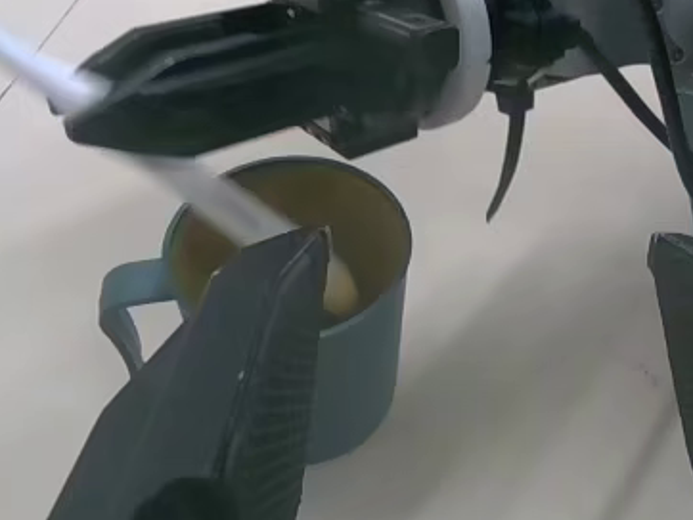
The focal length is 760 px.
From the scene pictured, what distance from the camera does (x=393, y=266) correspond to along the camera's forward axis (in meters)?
0.24

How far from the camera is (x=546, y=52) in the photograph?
23.5 centimetres

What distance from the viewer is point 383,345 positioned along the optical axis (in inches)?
9.95

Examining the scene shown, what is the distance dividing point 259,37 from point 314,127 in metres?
0.03

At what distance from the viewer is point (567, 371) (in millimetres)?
312

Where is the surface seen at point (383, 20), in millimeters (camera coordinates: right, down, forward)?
(10, -62, 192)

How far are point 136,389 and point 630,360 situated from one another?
0.917 ft

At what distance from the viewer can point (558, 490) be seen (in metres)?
0.28

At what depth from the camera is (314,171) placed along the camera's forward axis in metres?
0.25

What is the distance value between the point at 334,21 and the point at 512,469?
0.599 ft

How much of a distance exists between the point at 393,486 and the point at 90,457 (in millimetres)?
233

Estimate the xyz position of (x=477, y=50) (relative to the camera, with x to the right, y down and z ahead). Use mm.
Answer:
(38, -60, 211)

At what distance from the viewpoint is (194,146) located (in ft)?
0.61

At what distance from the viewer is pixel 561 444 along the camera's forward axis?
29.4 centimetres

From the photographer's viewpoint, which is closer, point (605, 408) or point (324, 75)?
point (324, 75)

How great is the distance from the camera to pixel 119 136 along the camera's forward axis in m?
0.18

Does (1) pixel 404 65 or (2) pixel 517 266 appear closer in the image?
(1) pixel 404 65

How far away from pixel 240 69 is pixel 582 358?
0.20 metres

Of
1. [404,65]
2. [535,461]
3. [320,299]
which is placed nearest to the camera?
[320,299]

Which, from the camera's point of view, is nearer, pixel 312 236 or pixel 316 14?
pixel 312 236

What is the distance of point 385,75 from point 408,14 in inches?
0.70

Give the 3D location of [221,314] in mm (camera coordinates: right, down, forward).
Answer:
(-12, 5, 77)

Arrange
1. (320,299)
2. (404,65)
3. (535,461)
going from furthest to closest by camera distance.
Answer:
1. (535,461)
2. (404,65)
3. (320,299)
